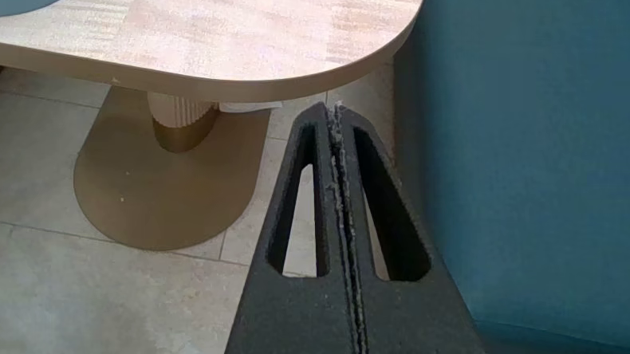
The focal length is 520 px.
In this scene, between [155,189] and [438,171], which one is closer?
[438,171]

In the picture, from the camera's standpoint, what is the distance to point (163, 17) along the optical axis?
1.059 ft

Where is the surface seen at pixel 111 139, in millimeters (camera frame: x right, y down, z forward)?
(-454, -84, 1110)

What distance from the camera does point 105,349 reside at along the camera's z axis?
2.908 feet

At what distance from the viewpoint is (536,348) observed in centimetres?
60.6

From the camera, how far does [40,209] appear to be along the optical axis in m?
1.006

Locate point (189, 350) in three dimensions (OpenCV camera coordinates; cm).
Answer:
(-22.4, 30.6, 91.2)

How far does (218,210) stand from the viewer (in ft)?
3.458

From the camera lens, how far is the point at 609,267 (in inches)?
24.21

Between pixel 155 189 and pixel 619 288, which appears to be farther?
pixel 155 189

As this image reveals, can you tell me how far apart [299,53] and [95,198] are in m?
0.842

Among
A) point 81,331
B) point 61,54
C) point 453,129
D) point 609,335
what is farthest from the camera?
point 81,331

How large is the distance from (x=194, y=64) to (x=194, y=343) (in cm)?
73.0

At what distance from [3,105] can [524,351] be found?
3.745 feet

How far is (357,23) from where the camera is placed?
34.5 cm

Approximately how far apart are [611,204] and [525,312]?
0.194m

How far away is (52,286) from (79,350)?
134mm

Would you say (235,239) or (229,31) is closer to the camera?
(229,31)

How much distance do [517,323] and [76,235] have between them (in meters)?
0.803

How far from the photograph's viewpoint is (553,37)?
81.8 cm

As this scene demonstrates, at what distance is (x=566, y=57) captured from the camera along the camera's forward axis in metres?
0.795

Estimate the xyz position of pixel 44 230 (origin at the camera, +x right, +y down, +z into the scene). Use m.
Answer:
(-0.535, 0.107, 0.984)

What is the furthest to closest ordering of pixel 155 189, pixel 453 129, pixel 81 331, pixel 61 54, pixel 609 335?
pixel 155 189 → pixel 81 331 → pixel 453 129 → pixel 609 335 → pixel 61 54
